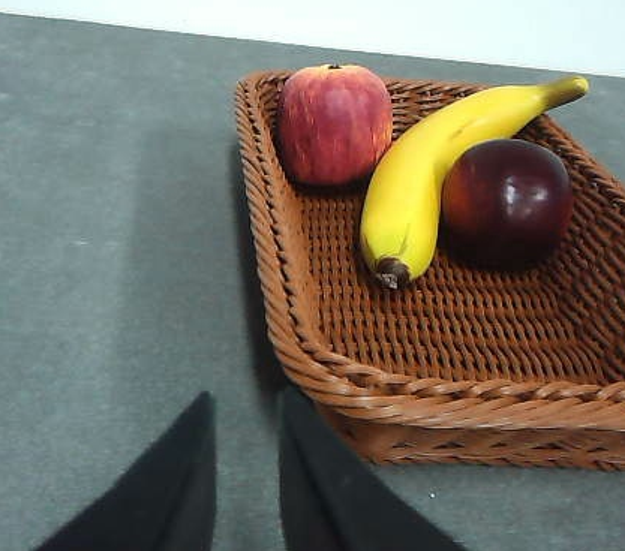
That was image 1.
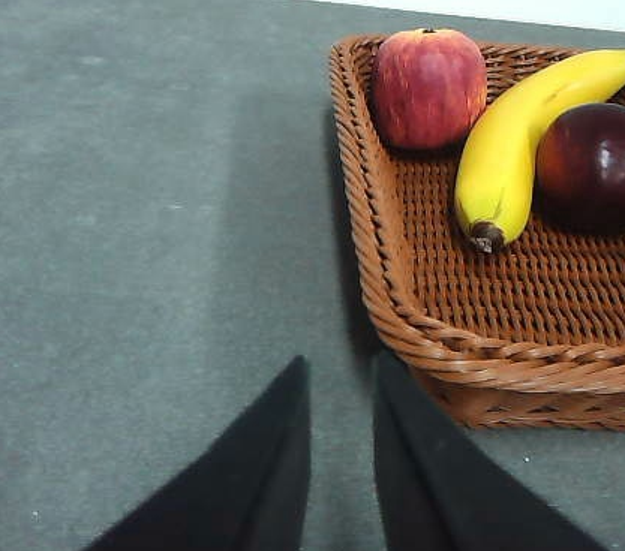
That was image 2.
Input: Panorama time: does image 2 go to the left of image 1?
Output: yes
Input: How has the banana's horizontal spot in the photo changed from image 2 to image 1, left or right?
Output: left
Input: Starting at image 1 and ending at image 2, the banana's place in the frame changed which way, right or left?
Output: right
